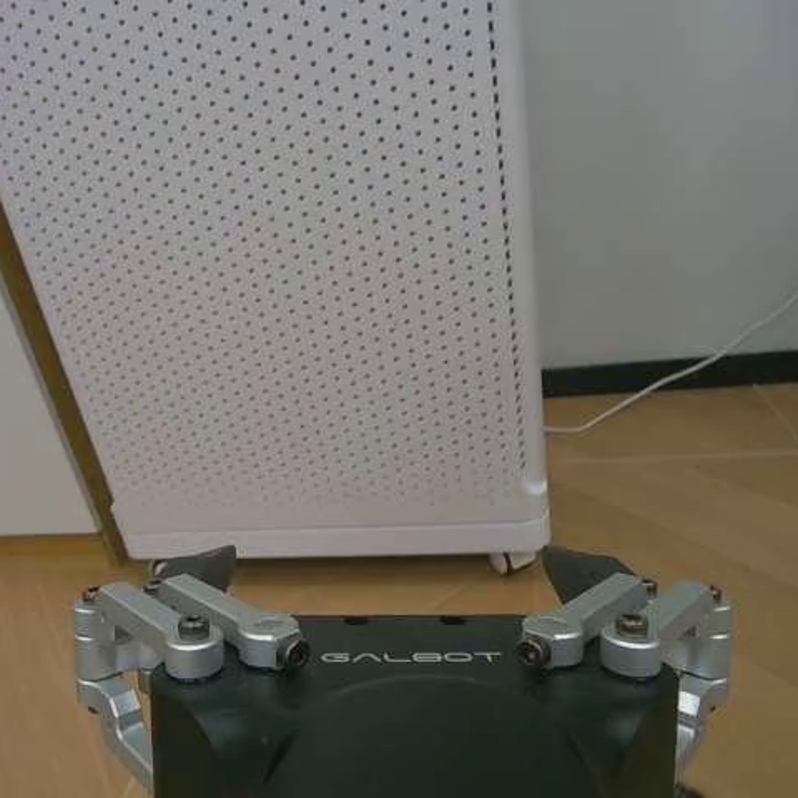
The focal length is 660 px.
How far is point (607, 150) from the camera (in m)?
1.02
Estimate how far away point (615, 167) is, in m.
1.03
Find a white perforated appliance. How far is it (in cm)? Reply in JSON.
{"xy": [263, 195], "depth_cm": 63.5}
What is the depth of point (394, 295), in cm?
65.3
